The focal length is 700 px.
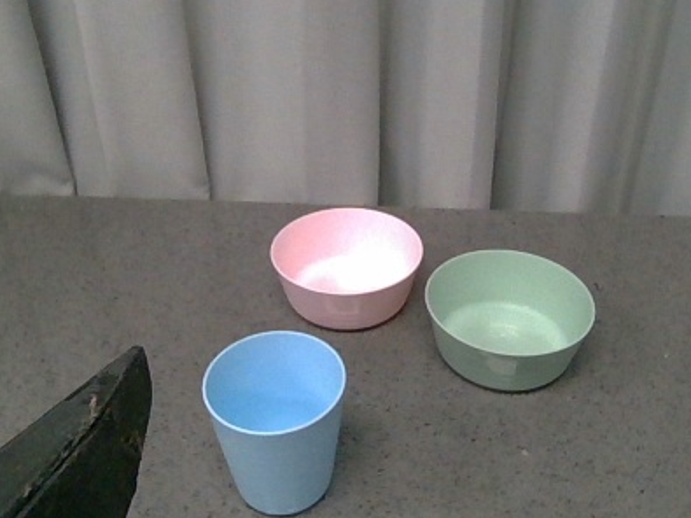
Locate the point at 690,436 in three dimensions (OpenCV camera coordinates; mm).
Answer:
(223, 114, 450)

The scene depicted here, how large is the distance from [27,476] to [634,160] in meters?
0.73

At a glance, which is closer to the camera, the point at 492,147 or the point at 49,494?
the point at 49,494

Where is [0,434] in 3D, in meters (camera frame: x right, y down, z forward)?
(-0.224, 0.114, 0.466)

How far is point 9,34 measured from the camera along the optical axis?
0.61 metres

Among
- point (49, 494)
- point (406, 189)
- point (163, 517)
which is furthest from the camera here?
point (406, 189)

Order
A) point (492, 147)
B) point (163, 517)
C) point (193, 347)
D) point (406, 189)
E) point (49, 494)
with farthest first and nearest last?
point (406, 189), point (492, 147), point (193, 347), point (163, 517), point (49, 494)

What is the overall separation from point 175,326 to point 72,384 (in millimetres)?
86

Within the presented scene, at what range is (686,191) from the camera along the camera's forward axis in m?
0.70

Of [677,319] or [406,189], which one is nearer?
[677,319]

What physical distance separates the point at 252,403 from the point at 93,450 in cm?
34.4

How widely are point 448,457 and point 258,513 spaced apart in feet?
0.40

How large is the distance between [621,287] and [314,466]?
0.33 metres

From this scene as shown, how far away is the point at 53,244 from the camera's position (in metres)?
0.66

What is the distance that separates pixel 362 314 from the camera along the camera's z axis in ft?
1.73

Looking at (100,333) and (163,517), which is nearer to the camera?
(163,517)

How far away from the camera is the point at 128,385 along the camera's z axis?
0.305ft

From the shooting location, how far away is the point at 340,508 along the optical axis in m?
0.41

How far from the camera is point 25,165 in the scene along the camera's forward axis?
0.71 metres

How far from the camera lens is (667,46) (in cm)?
64.2

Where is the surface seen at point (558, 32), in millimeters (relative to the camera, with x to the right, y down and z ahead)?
(197, -209, 622)

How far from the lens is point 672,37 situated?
635 millimetres

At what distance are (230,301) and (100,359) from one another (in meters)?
0.11
